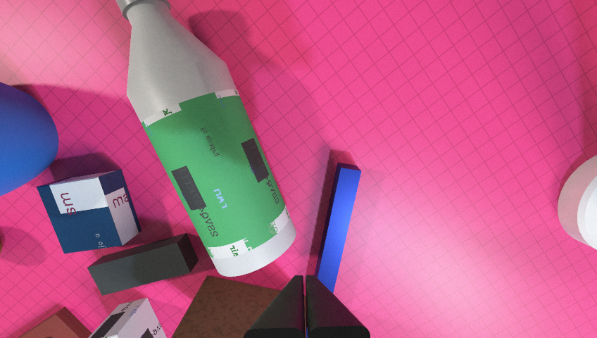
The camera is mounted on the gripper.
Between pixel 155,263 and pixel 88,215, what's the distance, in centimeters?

6.8 centimetres

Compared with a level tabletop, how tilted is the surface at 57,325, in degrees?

0°

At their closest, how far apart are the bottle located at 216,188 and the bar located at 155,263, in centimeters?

3.8 centimetres

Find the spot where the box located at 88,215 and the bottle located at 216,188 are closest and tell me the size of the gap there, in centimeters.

6.3 centimetres

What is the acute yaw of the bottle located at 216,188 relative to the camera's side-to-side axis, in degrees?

69°

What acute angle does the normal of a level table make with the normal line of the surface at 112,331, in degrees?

90°

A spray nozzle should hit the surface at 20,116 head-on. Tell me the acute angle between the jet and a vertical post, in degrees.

81°

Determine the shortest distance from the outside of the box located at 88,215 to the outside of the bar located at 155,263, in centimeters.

1.4 centimetres

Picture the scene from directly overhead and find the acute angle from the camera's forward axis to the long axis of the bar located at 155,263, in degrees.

69°

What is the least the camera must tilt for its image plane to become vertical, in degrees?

77°

